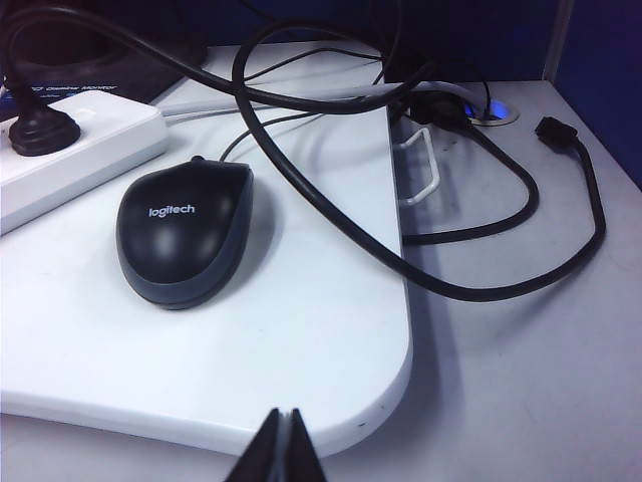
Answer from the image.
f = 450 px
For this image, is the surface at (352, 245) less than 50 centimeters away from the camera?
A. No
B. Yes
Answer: B. Yes
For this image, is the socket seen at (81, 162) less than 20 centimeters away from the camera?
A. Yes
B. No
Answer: B. No
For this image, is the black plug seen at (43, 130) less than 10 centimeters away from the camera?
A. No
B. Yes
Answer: A. No
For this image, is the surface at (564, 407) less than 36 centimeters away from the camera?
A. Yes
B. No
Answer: A. Yes
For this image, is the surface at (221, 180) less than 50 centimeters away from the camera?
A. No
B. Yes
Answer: B. Yes
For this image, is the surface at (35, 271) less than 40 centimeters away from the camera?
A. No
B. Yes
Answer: B. Yes
